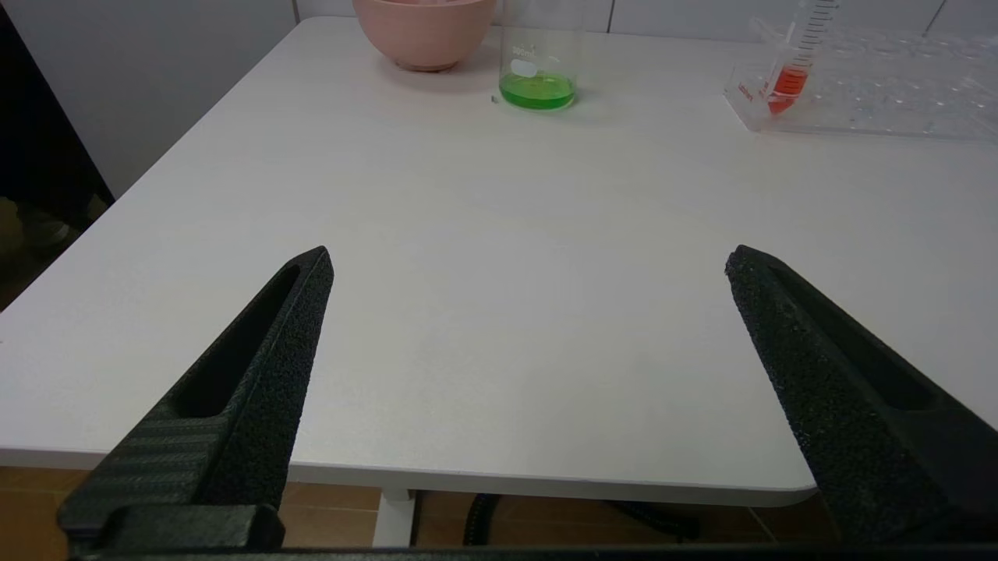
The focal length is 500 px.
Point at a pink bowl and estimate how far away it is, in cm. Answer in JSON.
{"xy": [425, 32], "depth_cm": 47.3}
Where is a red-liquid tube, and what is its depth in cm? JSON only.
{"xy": [795, 58], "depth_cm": 43.2}
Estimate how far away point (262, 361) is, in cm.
8.5
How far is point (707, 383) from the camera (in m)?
0.257
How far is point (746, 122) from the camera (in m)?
0.471
